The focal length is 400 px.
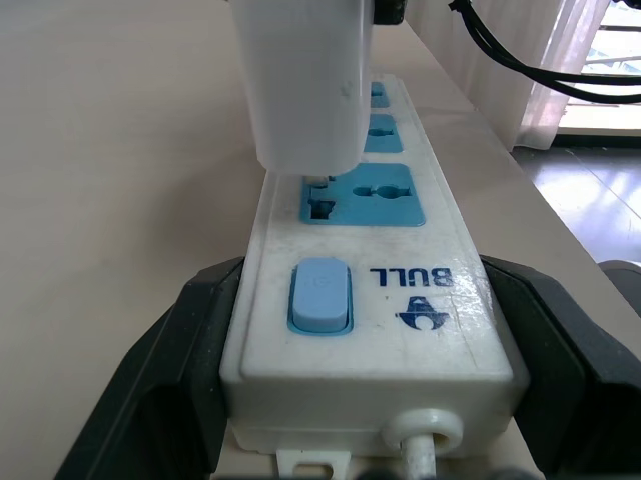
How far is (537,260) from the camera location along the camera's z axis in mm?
140

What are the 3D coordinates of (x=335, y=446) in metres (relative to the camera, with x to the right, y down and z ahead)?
(0.003, 0.044, 0.084)

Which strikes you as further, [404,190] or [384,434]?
[404,190]

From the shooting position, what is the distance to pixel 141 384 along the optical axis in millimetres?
60

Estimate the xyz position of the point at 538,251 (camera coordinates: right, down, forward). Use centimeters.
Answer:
(8.0, 0.4, 14.5)

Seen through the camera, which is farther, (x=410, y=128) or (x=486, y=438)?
(x=410, y=128)

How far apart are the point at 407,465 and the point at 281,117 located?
0.229ft

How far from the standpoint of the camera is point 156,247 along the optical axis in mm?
139

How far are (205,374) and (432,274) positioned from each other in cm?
5.0

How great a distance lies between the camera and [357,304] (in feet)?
0.261

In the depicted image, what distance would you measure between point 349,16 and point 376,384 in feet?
0.203

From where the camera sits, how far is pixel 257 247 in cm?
9.4

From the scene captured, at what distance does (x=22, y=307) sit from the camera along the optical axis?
0.117m

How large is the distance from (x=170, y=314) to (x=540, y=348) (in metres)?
0.066

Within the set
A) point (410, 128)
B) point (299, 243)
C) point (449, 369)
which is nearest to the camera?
point (449, 369)

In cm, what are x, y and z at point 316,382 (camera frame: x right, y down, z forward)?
(-0.1, 2.5, 6.8)

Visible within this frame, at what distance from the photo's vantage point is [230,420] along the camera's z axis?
7.7cm

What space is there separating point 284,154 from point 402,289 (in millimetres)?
37

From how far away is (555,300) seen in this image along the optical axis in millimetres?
72

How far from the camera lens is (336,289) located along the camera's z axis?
7.8 cm

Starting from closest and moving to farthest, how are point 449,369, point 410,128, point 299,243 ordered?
1. point 449,369
2. point 299,243
3. point 410,128

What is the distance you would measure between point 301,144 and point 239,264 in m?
0.034

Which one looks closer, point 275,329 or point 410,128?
point 275,329
